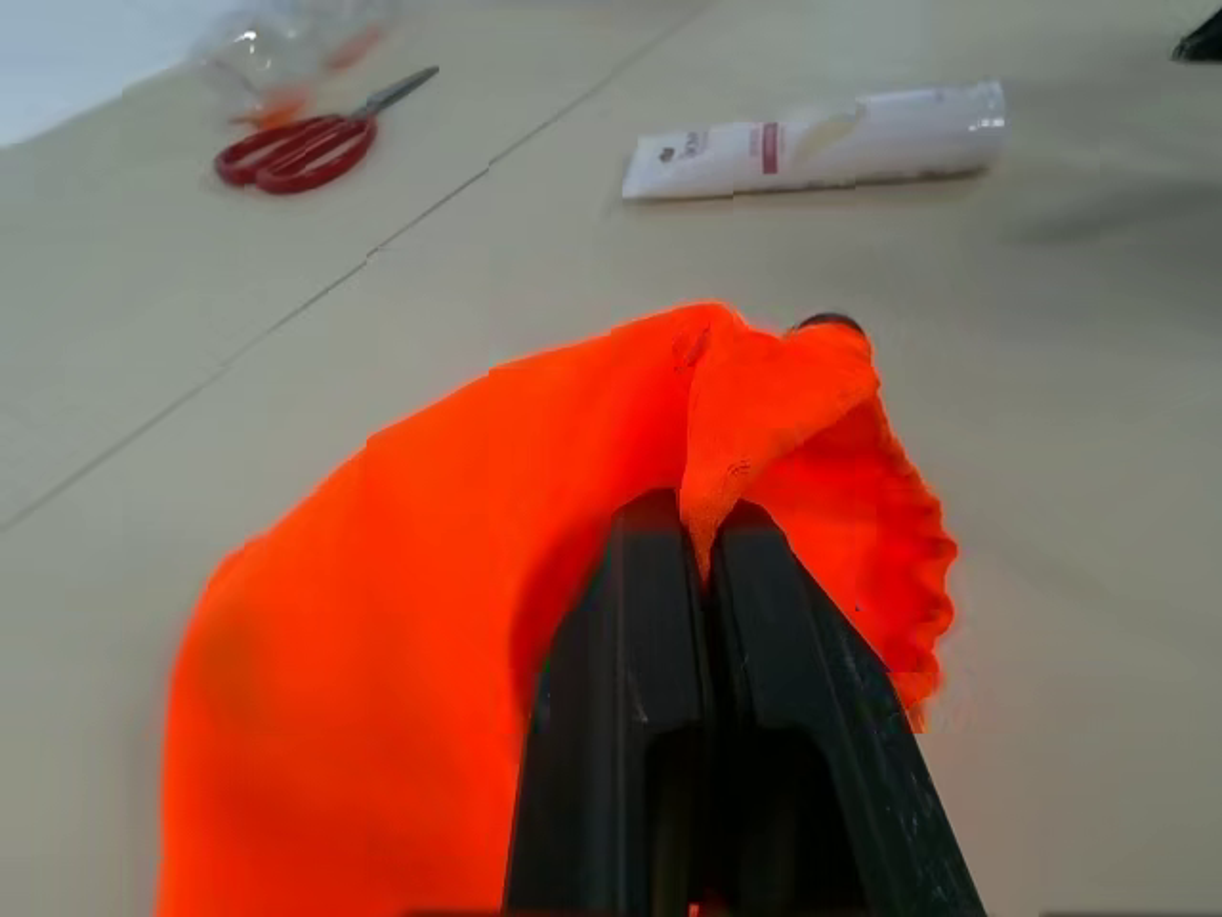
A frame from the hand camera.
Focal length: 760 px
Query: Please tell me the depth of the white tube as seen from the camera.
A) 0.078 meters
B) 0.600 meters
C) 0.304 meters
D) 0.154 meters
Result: C
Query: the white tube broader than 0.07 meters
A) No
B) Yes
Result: A
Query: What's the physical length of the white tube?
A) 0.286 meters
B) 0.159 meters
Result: B
